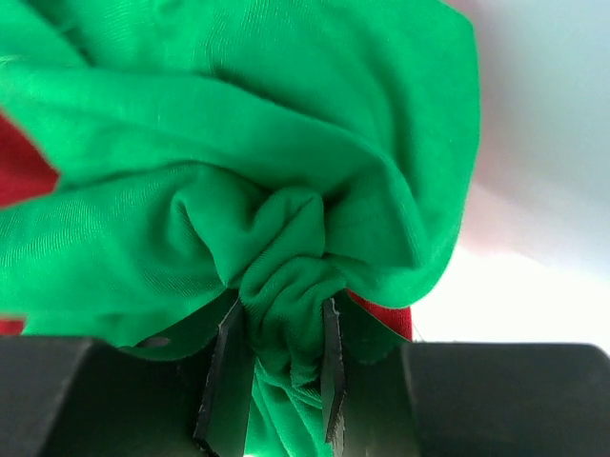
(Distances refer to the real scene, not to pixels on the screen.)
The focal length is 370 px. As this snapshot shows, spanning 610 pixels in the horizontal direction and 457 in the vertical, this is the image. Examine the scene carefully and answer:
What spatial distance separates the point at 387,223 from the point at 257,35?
0.07m

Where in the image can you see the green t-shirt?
(237, 143)

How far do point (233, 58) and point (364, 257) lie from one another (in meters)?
0.08

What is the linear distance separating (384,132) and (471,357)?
99 millimetres

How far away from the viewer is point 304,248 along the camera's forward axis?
0.384ft

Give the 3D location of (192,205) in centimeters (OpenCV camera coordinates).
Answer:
(-3.7, -0.9, 12.1)

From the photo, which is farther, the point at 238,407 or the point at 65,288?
the point at 65,288

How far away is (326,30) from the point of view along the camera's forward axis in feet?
0.37

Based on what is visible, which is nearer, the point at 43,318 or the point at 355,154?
the point at 355,154

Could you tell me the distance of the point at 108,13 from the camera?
0.13m

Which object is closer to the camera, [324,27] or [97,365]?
[97,365]

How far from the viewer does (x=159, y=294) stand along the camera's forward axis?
0.13m

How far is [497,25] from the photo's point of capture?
114 millimetres

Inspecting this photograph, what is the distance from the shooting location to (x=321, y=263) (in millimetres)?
118

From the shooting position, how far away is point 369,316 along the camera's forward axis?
95 mm

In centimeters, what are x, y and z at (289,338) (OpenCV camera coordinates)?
(-0.5, 2.9, 10.6)

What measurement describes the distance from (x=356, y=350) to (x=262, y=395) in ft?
0.23

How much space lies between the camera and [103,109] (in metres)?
0.12
